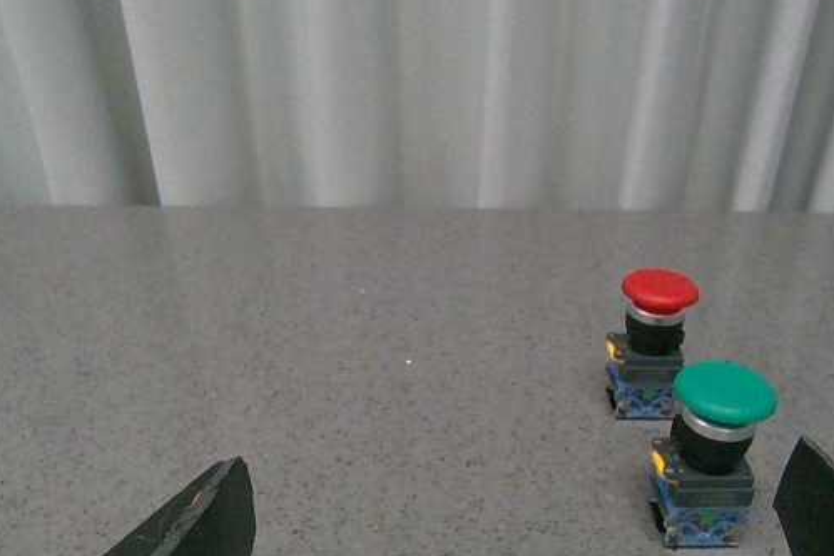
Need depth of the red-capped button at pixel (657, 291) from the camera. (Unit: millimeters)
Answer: about 337mm
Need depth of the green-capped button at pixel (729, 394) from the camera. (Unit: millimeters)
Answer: about 258mm
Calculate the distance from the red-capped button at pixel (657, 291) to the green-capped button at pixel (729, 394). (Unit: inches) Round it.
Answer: about 4in
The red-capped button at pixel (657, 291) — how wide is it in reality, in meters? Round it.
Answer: about 0.04m
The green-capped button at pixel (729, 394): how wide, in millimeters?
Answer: about 37mm
